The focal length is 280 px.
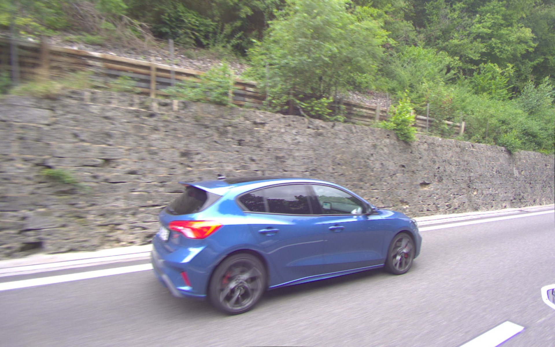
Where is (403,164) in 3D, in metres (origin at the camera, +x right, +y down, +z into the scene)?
(4.56, -0.40, 10.43)

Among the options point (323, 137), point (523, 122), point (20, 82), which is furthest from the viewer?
point (523, 122)

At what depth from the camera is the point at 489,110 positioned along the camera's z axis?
1655cm

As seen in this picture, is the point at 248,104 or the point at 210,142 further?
the point at 248,104

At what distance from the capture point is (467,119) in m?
14.3

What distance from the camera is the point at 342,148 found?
29.4ft

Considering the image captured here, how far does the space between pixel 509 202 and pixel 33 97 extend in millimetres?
18553

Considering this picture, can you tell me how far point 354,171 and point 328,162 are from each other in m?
1.03

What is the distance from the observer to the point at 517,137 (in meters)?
16.9

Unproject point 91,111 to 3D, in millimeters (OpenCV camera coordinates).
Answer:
(-3753, -1234, 5672)

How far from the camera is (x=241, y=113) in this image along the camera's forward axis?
734cm

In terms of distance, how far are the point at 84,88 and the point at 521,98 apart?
2700cm

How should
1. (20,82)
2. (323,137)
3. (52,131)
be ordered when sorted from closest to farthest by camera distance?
(52,131), (20,82), (323,137)

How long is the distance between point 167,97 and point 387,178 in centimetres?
729

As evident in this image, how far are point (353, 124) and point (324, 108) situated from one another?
117 cm

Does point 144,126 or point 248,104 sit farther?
point 248,104

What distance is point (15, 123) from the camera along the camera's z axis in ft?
16.5

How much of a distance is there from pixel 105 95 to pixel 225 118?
8.39 feet

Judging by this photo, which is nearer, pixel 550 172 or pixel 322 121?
pixel 322 121

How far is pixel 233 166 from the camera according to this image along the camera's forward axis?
696 cm

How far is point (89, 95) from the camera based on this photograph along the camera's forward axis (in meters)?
5.72

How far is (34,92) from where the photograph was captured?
209 inches

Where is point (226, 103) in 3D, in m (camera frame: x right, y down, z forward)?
(-1.52, -1.97, 8.12)
